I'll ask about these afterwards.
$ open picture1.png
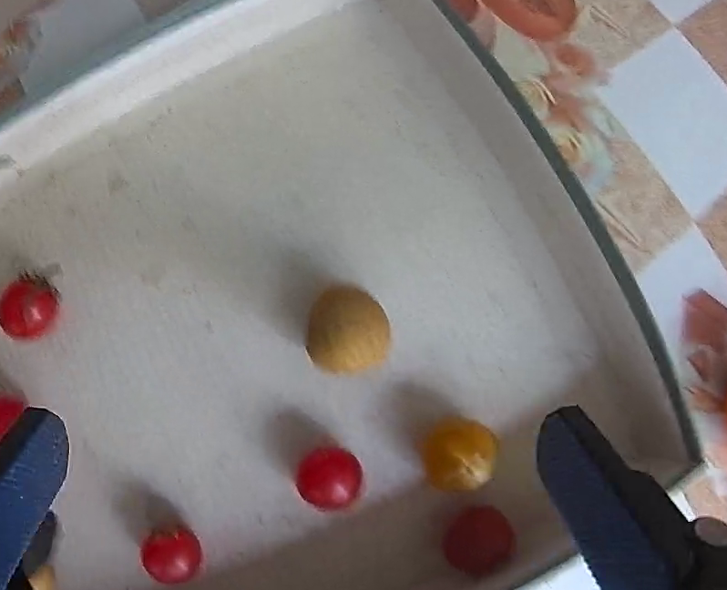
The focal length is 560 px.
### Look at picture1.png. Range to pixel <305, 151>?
approx. 7.5 inches

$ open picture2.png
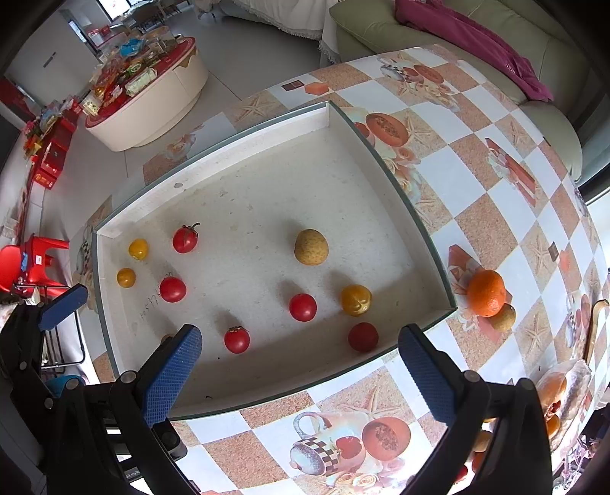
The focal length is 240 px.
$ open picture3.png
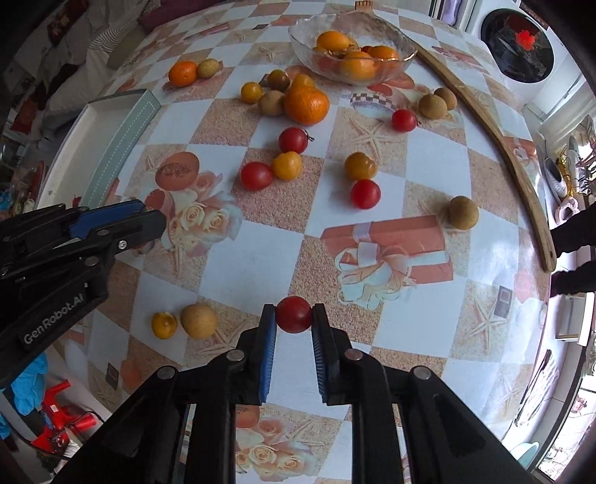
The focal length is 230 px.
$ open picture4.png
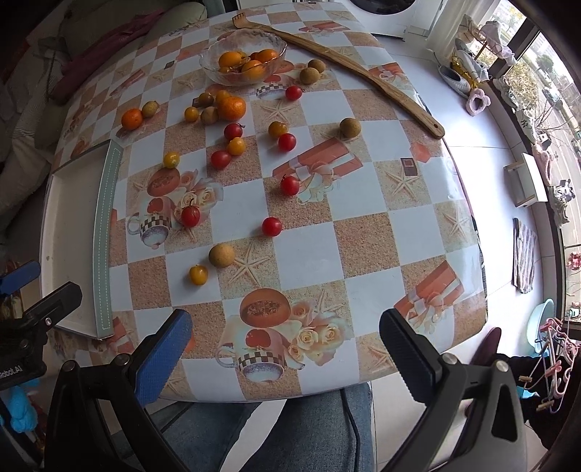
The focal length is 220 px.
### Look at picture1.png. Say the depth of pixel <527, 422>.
approx. 6.8 inches

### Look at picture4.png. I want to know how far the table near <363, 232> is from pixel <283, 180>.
approx. 4.0 inches

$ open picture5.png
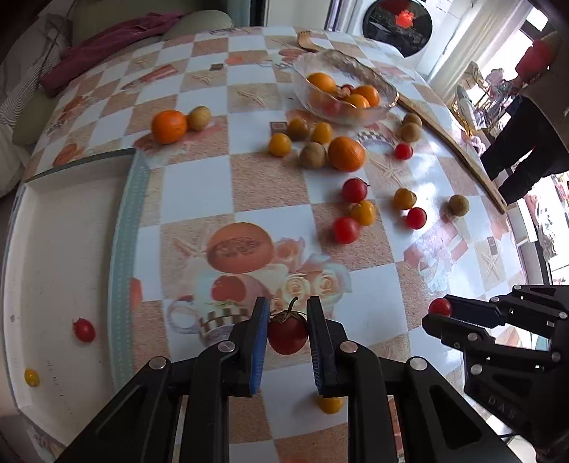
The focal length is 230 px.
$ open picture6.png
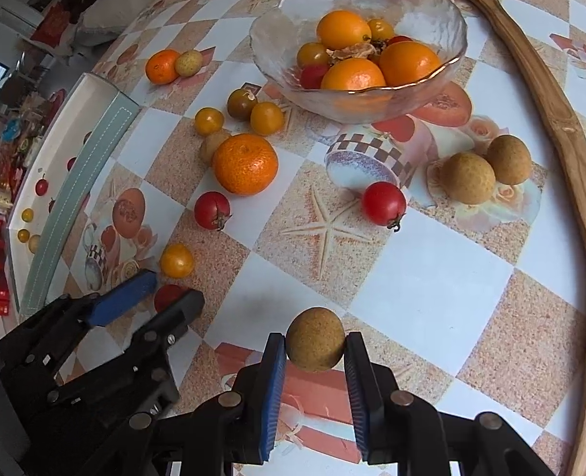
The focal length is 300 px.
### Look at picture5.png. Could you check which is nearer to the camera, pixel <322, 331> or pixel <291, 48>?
pixel <322, 331>

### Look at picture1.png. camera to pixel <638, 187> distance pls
approx. 7.4 inches

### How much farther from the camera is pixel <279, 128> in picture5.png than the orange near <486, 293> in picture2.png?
3.5 inches

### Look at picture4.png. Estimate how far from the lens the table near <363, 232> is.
approx. 9.0 inches

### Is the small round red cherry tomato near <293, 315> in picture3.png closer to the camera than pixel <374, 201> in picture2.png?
yep

